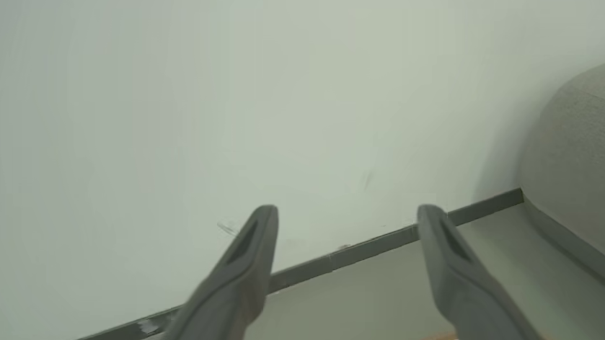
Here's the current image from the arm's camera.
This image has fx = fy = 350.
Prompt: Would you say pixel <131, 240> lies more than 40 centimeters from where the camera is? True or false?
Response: true

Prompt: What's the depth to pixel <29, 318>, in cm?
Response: 62.8 centimeters

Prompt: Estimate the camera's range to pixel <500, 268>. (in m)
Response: 0.629 meters

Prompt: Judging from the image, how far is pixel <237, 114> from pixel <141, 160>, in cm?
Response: 14.8 centimeters

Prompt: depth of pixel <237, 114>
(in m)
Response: 0.524 meters

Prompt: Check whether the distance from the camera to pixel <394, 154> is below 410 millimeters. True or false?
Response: false

